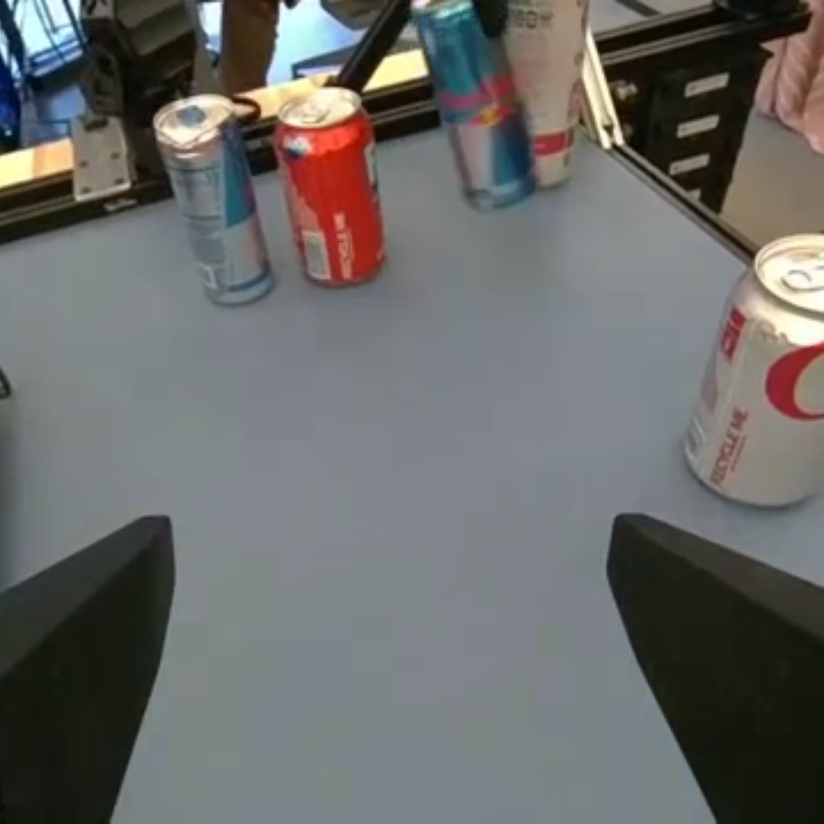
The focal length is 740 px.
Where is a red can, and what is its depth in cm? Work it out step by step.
Pixel: (323, 133)
Edges: (315, 92), (352, 285)
Size in the image = sqrt((352 - 315)**2 + (285 - 92)**2) = 197 px
True size ~ 13.0 cm
Depth = focal length * true size / size in the image = 740 * 13.0 / 197 = 48.8 cm
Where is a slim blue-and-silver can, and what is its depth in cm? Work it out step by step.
Pixel: (195, 124)
Edges: (190, 99), (241, 304)
Size in the image = sqrt((241 - 190)**2 + (304 - 99)**2) = 211 px
True size ~ 13.9 cm
Depth = focal length * true size / size in the image = 740 * 13.9 / 211 = 48.7 cm
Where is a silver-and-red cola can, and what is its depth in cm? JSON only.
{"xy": [815, 310], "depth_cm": 28.9}
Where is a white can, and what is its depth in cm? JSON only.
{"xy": [536, 37], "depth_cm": 51.8}
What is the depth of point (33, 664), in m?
0.07
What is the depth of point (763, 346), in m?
0.30
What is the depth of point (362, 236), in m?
0.51
